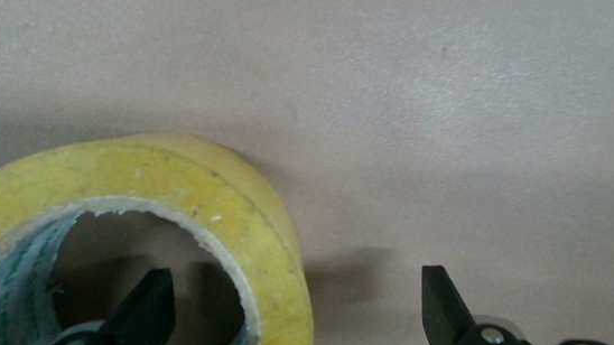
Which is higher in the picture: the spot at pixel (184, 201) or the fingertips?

The spot at pixel (184, 201) is higher in the picture.

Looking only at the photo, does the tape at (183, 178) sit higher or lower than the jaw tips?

In the photo, the tape at (183, 178) appears higher than the jaw tips.

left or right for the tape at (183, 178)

Pretty sure it's left.

